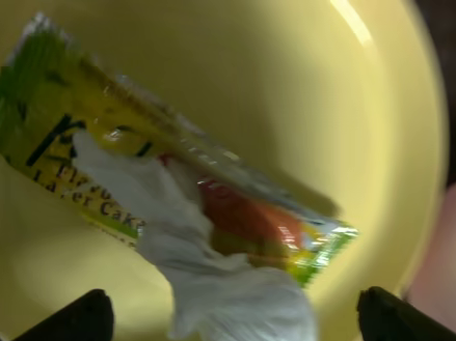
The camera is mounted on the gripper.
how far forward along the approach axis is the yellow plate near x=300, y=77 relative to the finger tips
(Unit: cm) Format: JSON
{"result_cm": 7.7}
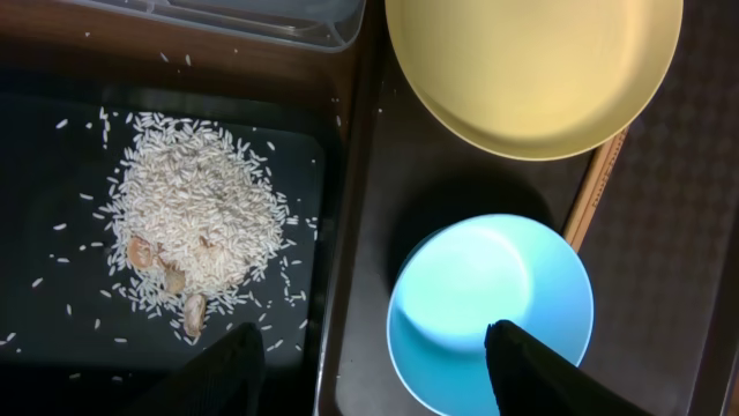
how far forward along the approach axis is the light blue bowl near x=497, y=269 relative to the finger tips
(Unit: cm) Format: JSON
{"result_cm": 13.6}
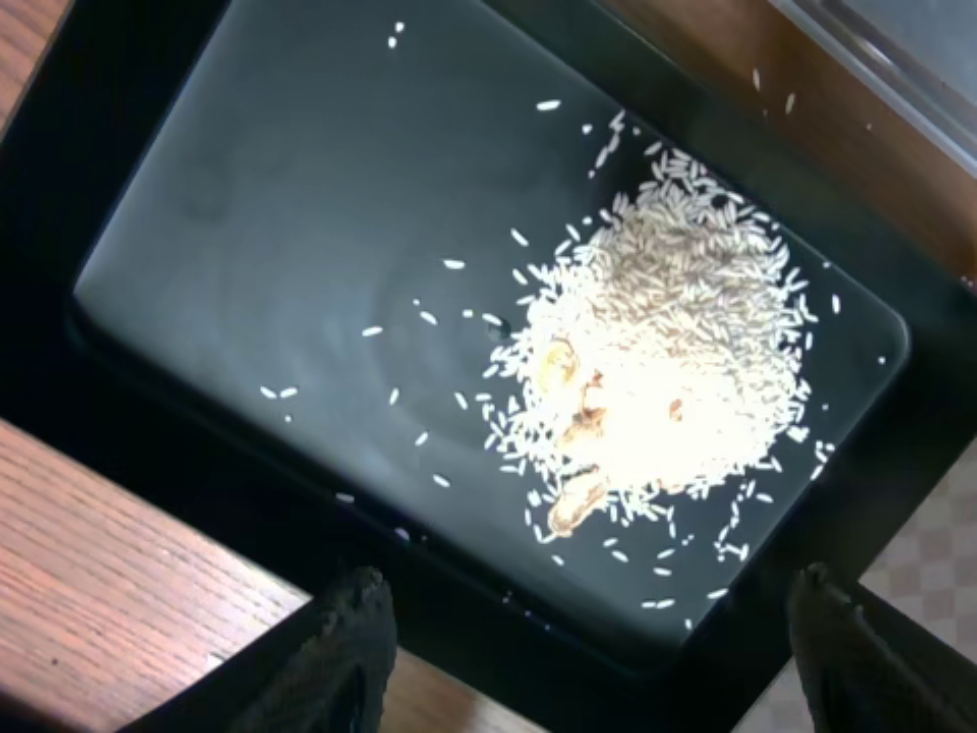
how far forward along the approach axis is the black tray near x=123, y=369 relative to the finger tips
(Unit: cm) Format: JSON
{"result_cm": 12.7}
